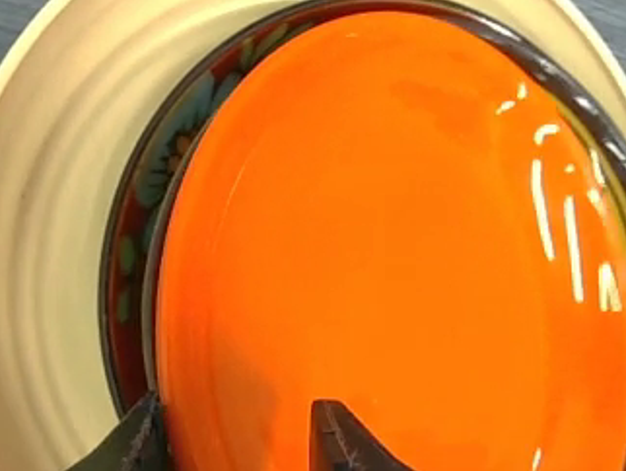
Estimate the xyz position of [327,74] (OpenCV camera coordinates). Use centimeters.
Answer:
(0.3, -3.5, 17.3)

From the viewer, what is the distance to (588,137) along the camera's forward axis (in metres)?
0.208

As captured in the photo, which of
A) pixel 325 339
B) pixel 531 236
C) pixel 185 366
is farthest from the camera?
pixel 531 236

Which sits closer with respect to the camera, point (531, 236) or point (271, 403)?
point (271, 403)

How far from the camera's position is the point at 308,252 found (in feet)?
0.563

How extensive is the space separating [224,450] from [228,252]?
4.2 cm

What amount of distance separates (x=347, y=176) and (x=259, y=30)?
0.134ft

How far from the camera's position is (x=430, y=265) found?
18.6 cm

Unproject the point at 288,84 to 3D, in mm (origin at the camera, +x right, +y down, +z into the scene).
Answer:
(-5, -32, 169)

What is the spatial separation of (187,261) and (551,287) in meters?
0.100

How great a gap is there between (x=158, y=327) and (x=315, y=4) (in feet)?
0.288

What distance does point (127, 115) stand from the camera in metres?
0.192

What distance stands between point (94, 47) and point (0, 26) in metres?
0.028

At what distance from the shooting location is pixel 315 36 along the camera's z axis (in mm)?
172

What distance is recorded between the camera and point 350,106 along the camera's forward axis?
0.177 m

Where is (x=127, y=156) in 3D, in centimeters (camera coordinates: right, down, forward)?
(-4.7, -2.0, 19.3)

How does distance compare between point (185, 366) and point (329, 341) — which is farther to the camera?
point (329, 341)

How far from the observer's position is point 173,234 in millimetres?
153

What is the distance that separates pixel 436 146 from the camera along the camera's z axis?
7.42 inches

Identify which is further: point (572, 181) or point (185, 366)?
point (572, 181)

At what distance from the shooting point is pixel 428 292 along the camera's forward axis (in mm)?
185

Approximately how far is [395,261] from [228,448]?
0.060 meters

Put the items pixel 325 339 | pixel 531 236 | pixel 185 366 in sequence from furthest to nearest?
pixel 531 236
pixel 325 339
pixel 185 366
